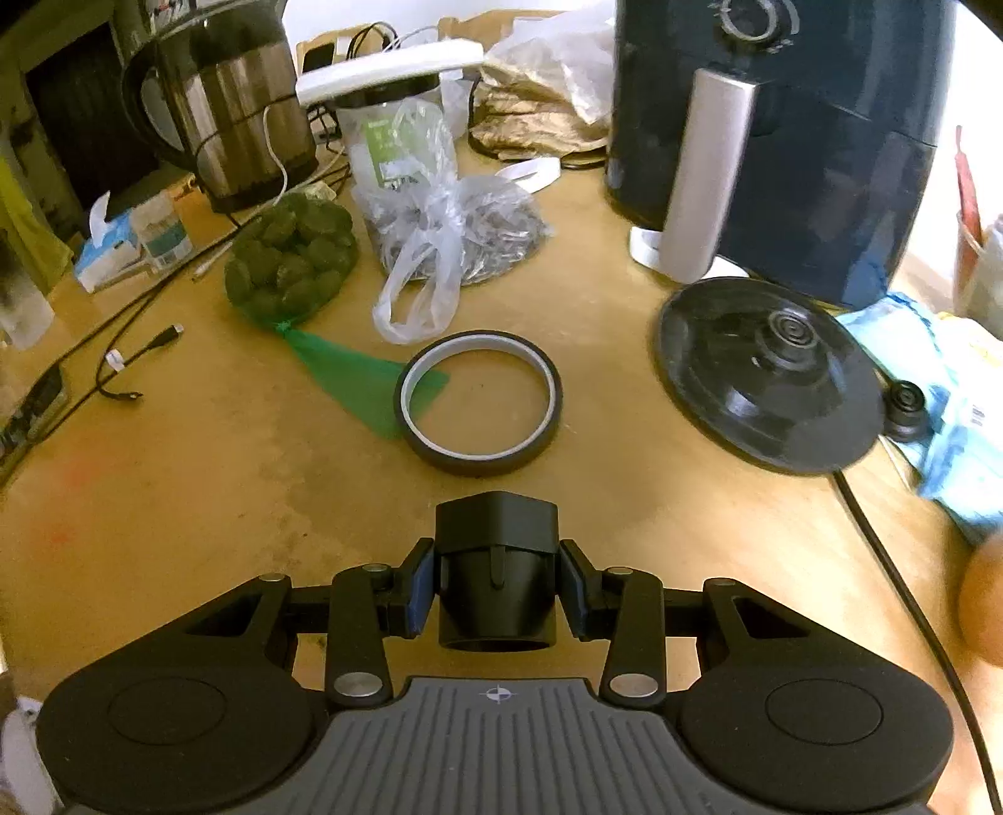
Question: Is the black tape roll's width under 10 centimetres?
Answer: Yes

